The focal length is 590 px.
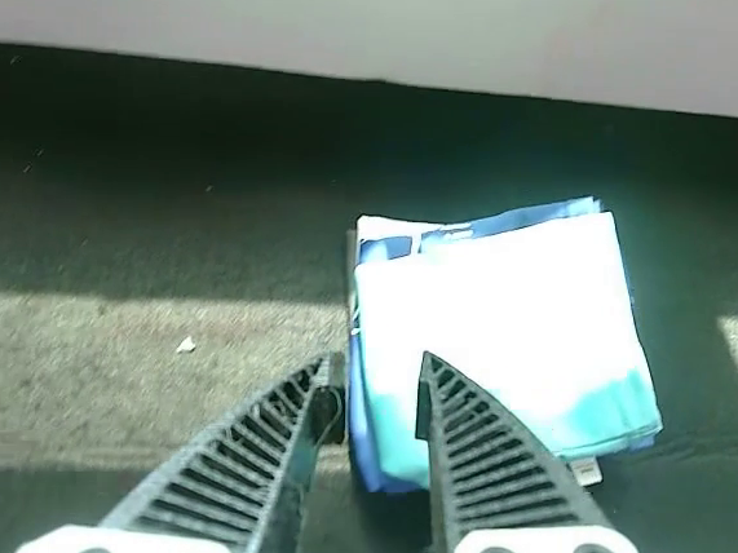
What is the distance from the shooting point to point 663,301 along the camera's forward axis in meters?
0.45

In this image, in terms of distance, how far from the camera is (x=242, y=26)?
43.7 cm

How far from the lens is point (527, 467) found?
0.10m

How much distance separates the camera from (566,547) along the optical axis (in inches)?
3.08

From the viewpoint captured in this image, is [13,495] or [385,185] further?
[385,185]

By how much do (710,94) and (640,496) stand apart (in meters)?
0.33

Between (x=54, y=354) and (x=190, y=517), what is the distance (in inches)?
12.95

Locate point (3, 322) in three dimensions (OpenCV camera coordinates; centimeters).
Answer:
(-23.2, 2.9, 37.2)

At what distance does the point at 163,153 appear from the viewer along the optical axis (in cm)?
44.3

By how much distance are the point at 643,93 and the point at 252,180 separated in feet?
1.08

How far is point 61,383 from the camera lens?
36.1 centimetres

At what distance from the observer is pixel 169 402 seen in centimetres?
36.6

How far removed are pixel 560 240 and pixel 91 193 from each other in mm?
323

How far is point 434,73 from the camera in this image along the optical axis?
1.567ft

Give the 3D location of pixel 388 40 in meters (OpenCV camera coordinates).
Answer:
(0.015, -0.179, 0.447)

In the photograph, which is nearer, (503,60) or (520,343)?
(520,343)

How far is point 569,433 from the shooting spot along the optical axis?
0.33m

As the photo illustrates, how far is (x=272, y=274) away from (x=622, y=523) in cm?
28.2

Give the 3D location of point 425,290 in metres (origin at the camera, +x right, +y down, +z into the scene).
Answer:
(0.034, 0.008, 0.351)

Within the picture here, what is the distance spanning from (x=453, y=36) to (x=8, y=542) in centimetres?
43.4
